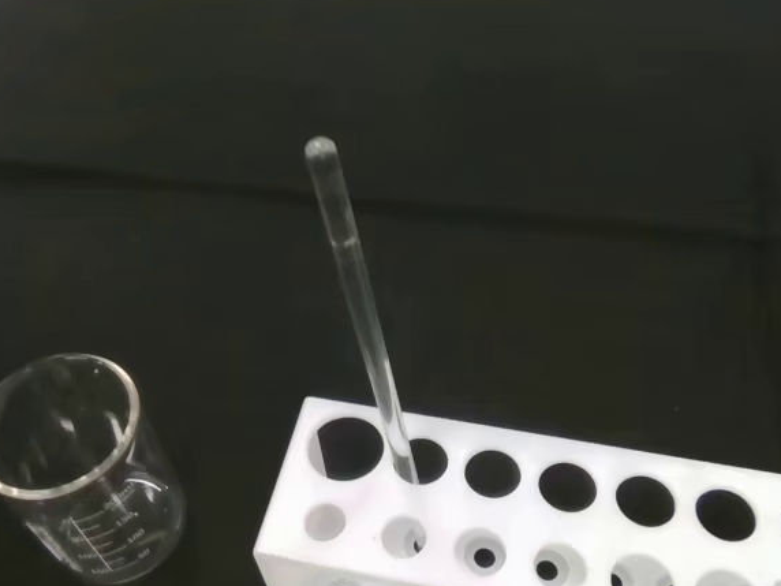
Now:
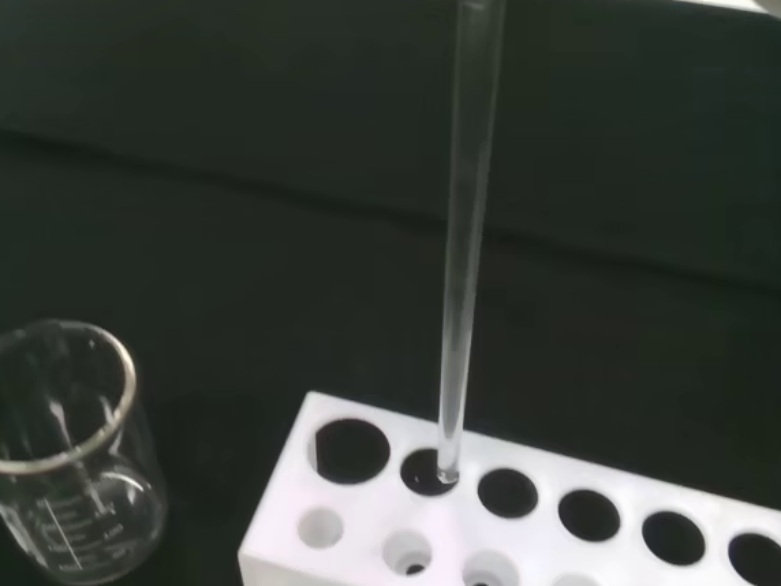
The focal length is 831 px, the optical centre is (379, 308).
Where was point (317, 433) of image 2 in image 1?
[317, 434]
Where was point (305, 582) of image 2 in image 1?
[314, 572]
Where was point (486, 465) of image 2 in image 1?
[472, 449]
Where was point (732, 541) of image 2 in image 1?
[699, 499]
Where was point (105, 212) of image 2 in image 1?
[97, 225]
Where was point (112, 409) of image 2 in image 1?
[122, 426]
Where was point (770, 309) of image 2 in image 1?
[740, 260]
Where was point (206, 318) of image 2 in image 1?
[204, 321]
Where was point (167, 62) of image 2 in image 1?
[139, 65]
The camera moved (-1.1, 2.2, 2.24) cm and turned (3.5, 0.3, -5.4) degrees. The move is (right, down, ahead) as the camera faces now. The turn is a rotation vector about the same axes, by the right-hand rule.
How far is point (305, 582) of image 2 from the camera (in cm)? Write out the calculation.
In image 1: (314, 572)
Lens distortion: small
Without the rotation = (314, 572) rotated by (-3.5, -0.3, 5.4) degrees = (281, 621)
Disparity in y = 621 − 582 = 39 px
Pixels from centre = 621 − 308 = 313 px
Depth = (focal length × move down − pixels from centre × move ahead) / disparity = (831 × 2.2 − 313 × 2.24) / 39 = (1828.2 − 701.12) / 39 = 1127.08 / 39 = 28.9 cm
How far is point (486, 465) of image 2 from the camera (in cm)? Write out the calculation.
In image 1: (472, 449)
Lens distortion: small
Without the rotation = (472, 449) rotated by (-3.5, -0.3, 5.4) degrees = (452, 510)
Disparity in y = 510 − 465 = 45 px
Pixels from centre = 510 − 308 = 202 px
Depth = (focal length × move down − pixels from centre × move ahead) / disparity = (831 × 2.2 − 202 × 2.24) / 45 = (1828.2 − 452.48) / 45 = 1375.72 / 45 = 30.6 cm
